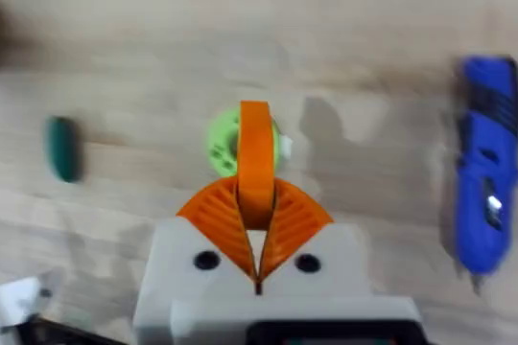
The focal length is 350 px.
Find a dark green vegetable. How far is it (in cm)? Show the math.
Location: (64, 152)
Edges: (62, 117), (66, 181)
Span in the image = sqrt((66 - 62)^2 + (181 - 117)^2) = 64 px
Physical span: about 8.8 cm
Depth = focal length * physical span / span in the image = 350 * 8.8 / 64 = 48.1 cm
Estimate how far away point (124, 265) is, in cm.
50.3
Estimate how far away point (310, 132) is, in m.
0.41
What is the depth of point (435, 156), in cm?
37.6
